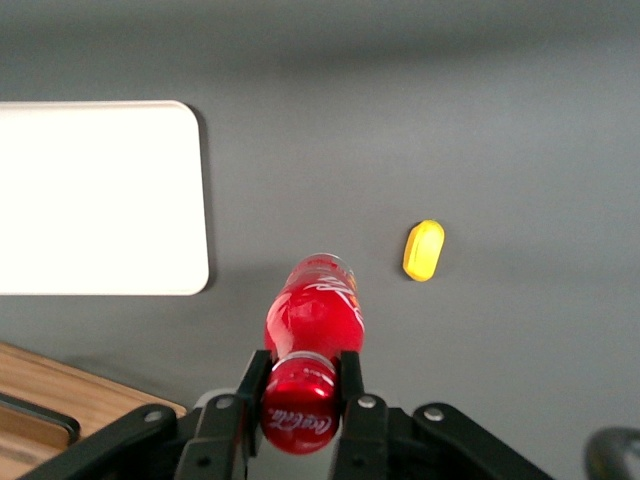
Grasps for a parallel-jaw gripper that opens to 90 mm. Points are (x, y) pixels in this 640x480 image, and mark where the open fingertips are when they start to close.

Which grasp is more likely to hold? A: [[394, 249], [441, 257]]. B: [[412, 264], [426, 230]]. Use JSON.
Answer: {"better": "A", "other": "too_narrow"}

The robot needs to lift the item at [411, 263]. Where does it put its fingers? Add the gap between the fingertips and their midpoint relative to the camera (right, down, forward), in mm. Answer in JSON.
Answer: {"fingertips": [[407, 277], [432, 217]], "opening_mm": 90, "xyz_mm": [129, 10, 526]}

